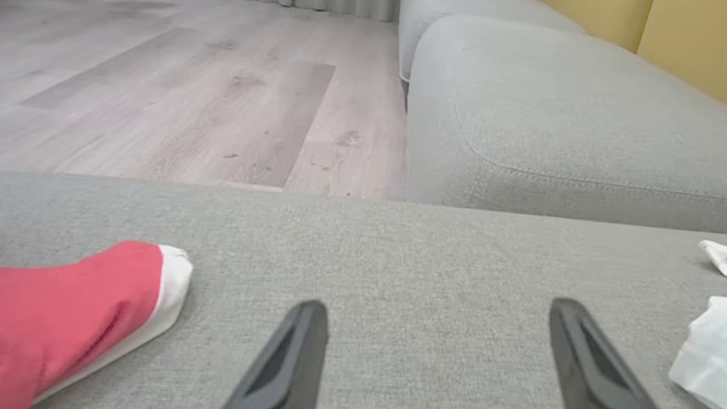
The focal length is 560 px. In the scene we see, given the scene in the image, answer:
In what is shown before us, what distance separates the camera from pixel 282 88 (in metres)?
1.946

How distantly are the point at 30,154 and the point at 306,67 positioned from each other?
1.157 meters

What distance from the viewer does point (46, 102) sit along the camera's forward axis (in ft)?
5.216

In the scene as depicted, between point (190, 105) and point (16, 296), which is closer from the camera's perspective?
point (16, 296)

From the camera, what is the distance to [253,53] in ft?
7.777

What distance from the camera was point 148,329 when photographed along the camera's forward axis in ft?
0.743

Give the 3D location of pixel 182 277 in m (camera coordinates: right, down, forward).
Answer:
(-0.077, 0.032, 0.248)

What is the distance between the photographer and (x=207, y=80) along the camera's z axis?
1931 mm

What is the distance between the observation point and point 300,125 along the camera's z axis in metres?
1.653

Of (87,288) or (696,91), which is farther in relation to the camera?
(696,91)

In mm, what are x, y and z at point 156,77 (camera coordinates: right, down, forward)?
(-646, -396, 1906)

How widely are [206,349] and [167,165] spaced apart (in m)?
1.145

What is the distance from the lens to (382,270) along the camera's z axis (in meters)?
0.292

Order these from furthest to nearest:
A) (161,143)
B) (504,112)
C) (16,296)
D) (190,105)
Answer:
(190,105)
(161,143)
(504,112)
(16,296)

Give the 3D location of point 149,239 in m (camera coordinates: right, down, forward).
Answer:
(-0.112, 0.019, 0.311)

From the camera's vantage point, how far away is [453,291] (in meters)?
0.274

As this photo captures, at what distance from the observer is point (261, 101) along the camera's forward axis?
1801 millimetres

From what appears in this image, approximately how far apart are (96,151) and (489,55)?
0.889 metres

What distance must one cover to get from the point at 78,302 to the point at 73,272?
38mm

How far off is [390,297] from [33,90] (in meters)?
1.693

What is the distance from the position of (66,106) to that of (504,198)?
1366 mm

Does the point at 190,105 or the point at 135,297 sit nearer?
the point at 135,297

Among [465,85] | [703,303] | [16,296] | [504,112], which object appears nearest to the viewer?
[16,296]
